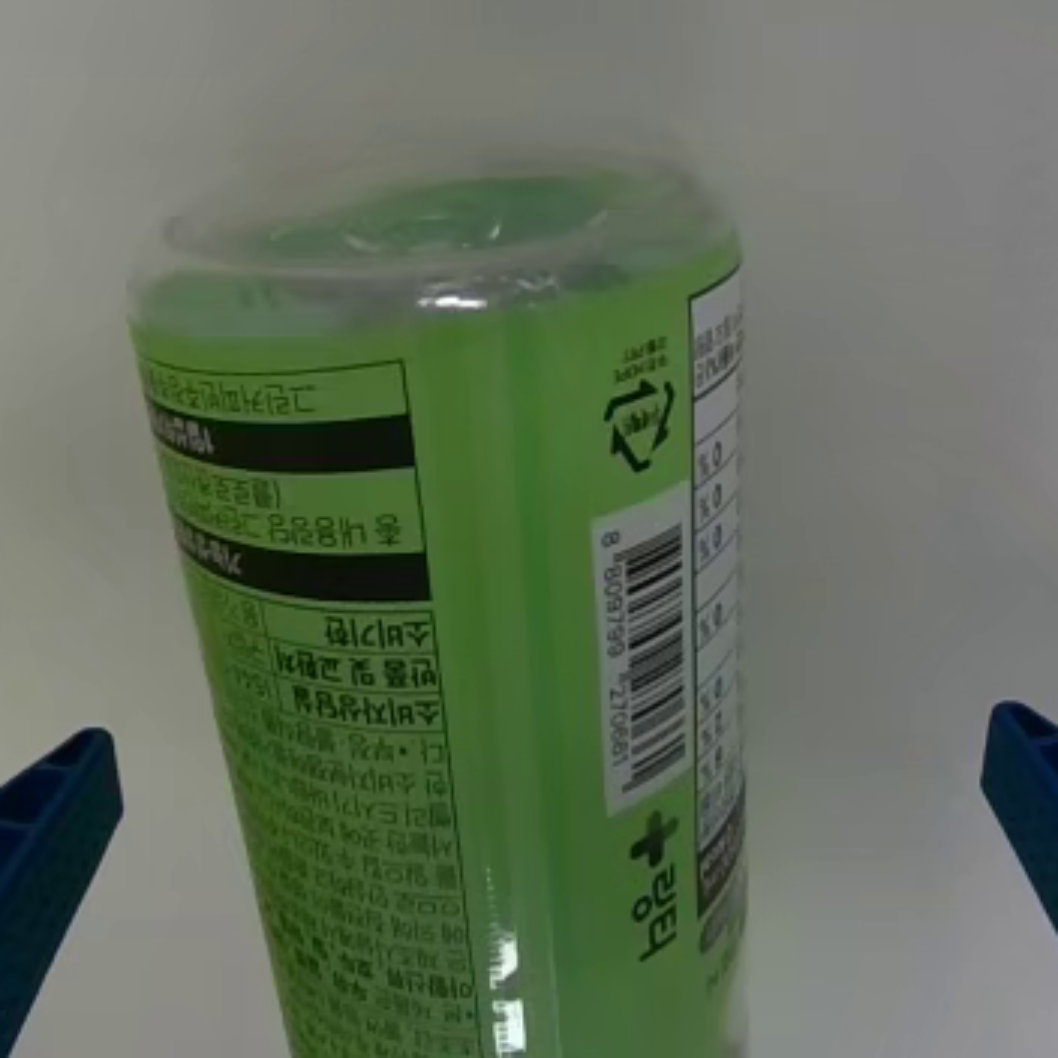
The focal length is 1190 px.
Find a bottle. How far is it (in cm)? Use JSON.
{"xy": [482, 773], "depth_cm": 11.2}
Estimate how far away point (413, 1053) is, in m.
0.129
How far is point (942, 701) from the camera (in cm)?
16.0
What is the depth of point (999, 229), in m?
0.134
